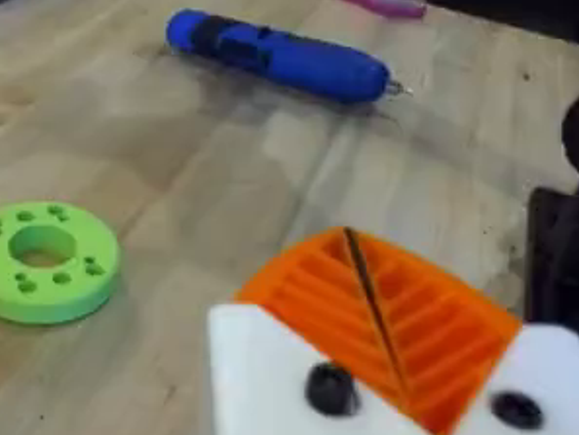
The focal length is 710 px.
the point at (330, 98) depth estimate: 65.5 centimetres
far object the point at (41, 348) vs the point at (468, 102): the point at (468, 102)
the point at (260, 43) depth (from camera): 63.8 centimetres
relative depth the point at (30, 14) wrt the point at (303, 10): -15.8 centimetres
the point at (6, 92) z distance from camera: 54.4 centimetres
